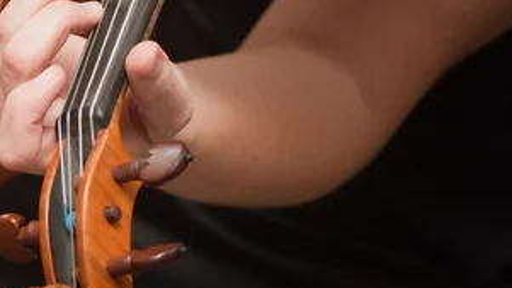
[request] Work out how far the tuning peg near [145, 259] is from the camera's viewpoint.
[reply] It's 578 mm away.
